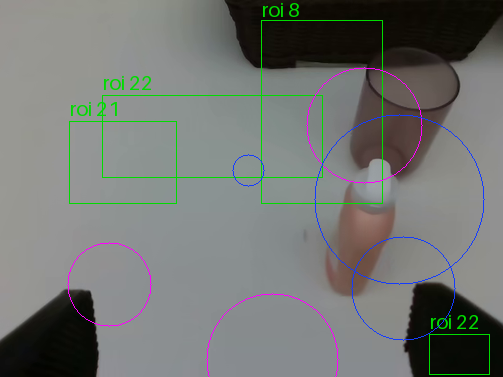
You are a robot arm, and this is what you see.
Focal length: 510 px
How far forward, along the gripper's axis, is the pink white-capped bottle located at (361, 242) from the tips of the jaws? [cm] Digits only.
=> 18.8
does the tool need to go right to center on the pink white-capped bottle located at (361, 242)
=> yep
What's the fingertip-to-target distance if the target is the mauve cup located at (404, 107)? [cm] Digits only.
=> 28.9
